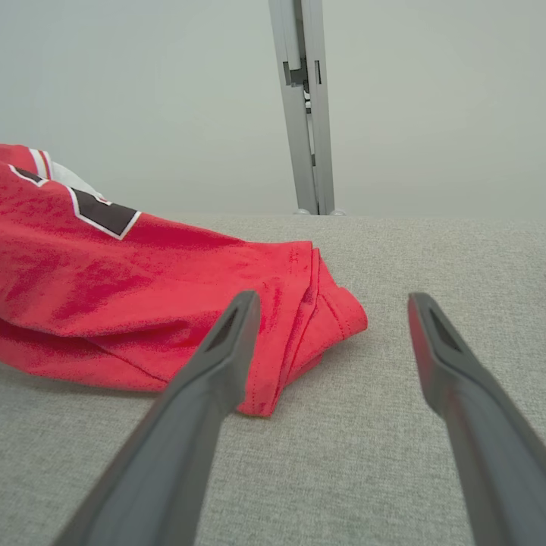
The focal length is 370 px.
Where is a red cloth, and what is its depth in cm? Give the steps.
Location: (83, 287)
Opposite edges: (46, 376), (105, 201)
Apparent size = √((105 − 46)² + (376 − 201)²) = 185 px
Actual size ≈ 11.8 cm
Depth = focal length × actual size / apparent size = 370 × 11.8 / 185 = 23.6 cm
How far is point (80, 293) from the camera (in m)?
0.231
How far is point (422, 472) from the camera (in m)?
0.172
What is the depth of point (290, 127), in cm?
67.2
